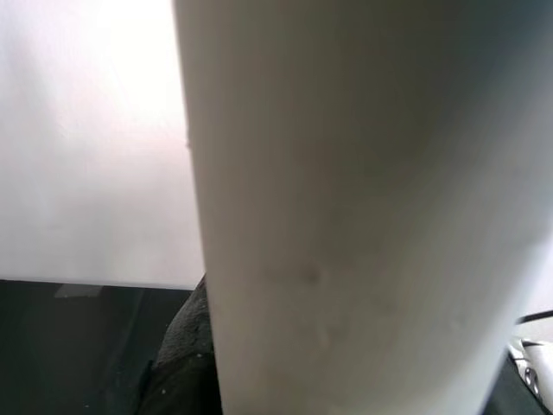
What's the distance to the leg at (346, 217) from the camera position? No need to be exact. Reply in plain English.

The estimated depth of the leg at (346, 217) from the camera is 4 centimeters.

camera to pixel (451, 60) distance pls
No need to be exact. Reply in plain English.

The depth of pixel (451, 60) is 4 centimeters.

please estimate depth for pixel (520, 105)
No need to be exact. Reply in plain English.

The estimated depth of pixel (520, 105) from the camera is 9 centimeters.

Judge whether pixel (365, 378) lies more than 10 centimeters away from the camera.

no

